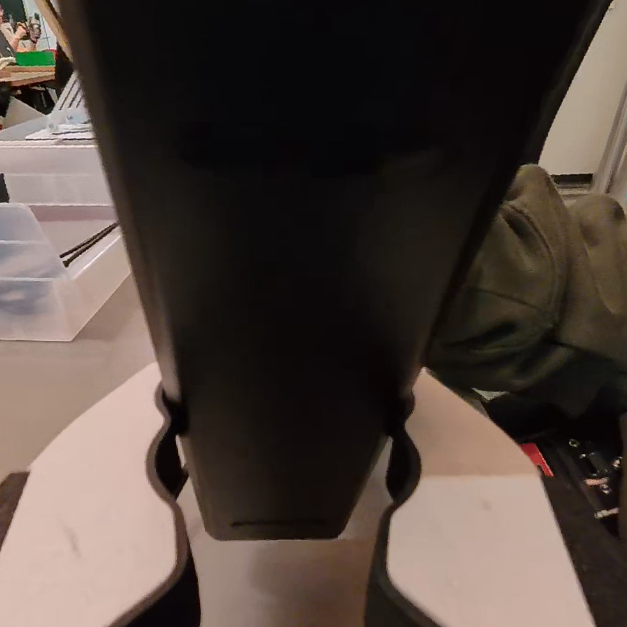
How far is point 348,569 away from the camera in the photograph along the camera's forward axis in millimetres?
201

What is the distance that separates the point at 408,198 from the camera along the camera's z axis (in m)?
0.065

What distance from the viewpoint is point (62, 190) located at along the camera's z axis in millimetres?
527

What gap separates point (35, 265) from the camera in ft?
1.133

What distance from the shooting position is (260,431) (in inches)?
4.04

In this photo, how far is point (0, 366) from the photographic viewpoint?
34.4cm

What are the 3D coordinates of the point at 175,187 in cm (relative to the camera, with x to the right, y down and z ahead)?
(-1.6, -1.4, 6.2)

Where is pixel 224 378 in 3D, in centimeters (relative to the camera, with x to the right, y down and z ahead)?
(-1.6, 1.2, 9.0)

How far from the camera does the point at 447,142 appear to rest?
0.060 m

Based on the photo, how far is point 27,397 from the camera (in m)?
0.311

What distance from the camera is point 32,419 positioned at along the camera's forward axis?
29.0cm
